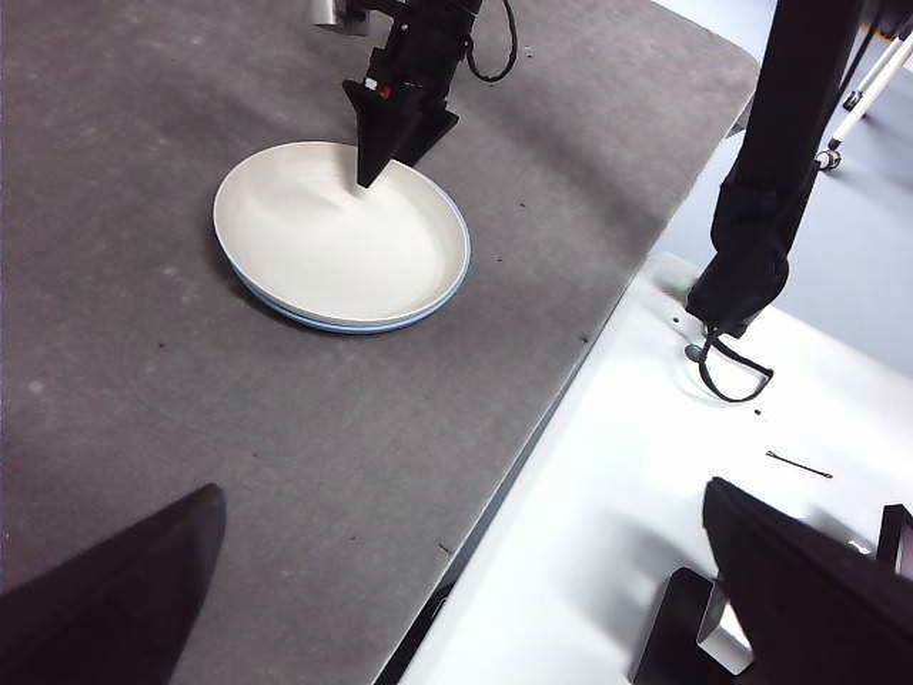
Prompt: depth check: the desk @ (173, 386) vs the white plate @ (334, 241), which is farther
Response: the white plate

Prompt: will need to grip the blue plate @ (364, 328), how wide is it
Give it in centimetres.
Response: ~20.8 centimeters

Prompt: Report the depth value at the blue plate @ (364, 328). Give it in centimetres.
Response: ~49.9 centimeters

